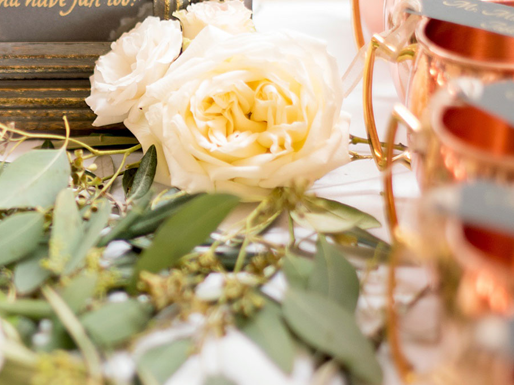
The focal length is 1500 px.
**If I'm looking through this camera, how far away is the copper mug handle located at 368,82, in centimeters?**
72.7

